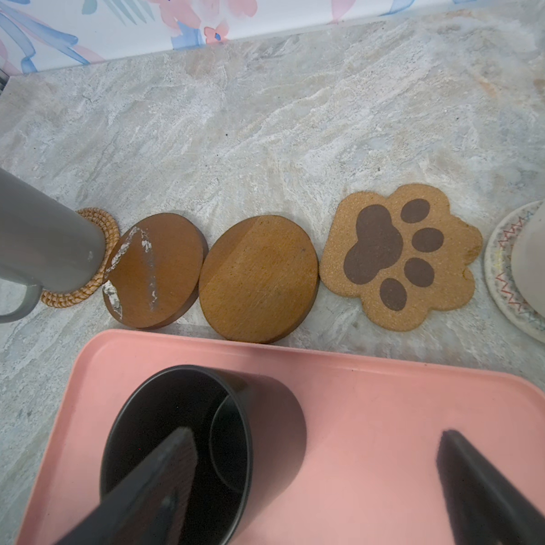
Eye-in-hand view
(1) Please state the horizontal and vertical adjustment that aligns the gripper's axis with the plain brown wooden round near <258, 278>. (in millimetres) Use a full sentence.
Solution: The sideways and vertical offset from the gripper's axis to the plain brown wooden round near <258, 278> is 46 millimetres to the left and 34 millimetres down.
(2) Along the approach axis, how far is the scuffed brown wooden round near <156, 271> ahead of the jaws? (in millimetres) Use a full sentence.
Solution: In the pointing direction, the distance still to close between the jaws and the scuffed brown wooden round near <156, 271> is 198 millimetres.
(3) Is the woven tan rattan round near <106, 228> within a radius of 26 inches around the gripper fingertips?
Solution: Yes
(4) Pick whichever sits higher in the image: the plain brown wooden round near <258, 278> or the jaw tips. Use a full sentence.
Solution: In the image, the plain brown wooden round near <258, 278> appears higher than the jaw tips.
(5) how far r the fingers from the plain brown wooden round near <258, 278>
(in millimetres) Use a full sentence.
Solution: The distance separating the plain brown wooden round near <258, 278> from the fingertips is 180 millimetres.
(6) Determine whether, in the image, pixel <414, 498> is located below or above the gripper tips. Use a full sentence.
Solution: Pixel <414, 498> appears below the gripper tips in the image.
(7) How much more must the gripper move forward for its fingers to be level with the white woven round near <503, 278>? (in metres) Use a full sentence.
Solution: In the gripper's forward direction, the gap from the tips to the white woven round near <503, 278> measures 0.132 metres.
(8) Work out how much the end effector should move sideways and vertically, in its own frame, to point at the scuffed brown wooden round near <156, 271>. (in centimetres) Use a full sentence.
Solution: The in-plane displacement from the gripper axis to the scuffed brown wooden round near <156, 271> amounts to 14.6 centimetres to the left and 4.1 centimetres down.
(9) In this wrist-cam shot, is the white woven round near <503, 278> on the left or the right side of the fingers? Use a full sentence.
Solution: For alignment with the white woven round near <503, 278>, the direction of travel is right.
